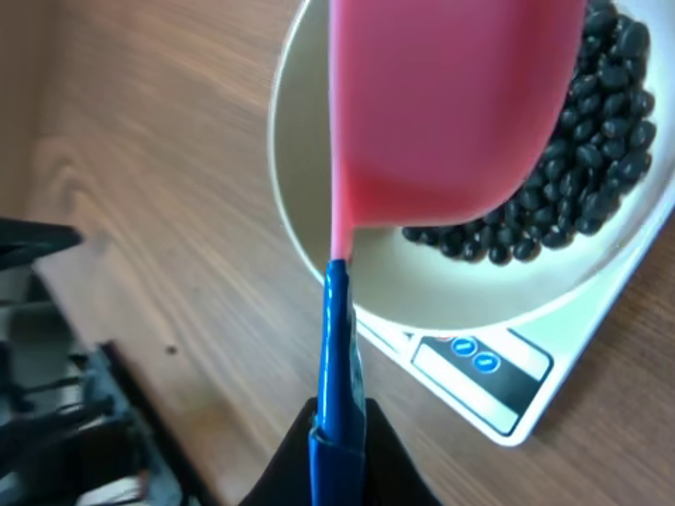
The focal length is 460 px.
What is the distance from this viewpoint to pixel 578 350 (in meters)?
0.208

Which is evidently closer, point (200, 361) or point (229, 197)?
point (229, 197)

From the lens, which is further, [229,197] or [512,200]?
[229,197]

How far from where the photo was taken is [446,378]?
0.258 meters

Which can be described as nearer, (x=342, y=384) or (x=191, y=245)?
(x=342, y=384)

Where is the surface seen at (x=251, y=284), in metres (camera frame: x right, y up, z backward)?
(-0.075, -0.027, -0.397)

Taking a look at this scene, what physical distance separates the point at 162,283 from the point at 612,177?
44.5 cm

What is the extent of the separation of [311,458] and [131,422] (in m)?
0.510

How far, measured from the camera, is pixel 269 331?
38.4 centimetres

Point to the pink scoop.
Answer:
(446, 114)

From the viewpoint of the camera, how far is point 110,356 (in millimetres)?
571

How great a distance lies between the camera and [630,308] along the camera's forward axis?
212 millimetres

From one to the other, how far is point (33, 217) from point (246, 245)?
1.932 ft

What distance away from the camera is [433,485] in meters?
0.285

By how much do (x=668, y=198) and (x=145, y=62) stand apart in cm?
53.3

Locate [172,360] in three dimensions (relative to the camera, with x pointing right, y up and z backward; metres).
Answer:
(-0.177, -0.115, -0.490)

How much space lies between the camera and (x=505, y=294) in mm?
182

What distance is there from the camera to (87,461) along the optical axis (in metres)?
0.445
